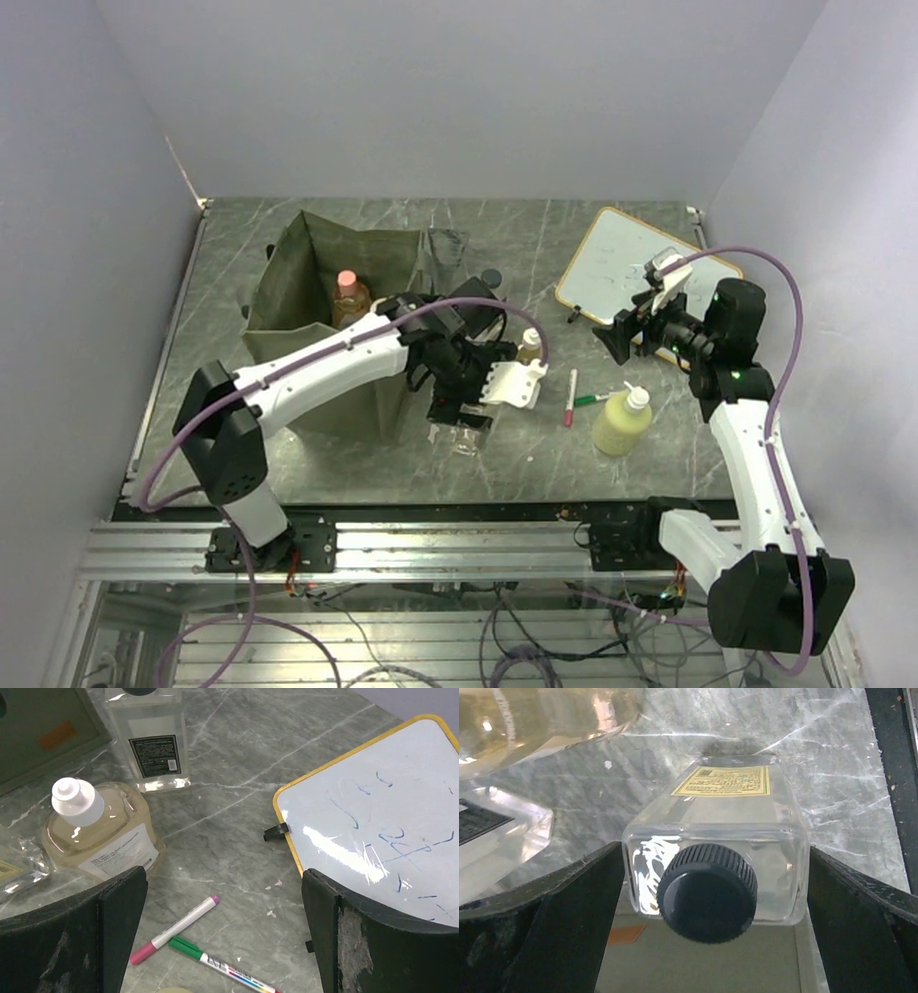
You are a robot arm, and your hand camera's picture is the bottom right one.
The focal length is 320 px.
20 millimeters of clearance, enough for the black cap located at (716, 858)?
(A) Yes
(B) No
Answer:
B
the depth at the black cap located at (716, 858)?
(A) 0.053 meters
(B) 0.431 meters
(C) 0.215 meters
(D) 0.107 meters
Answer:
D
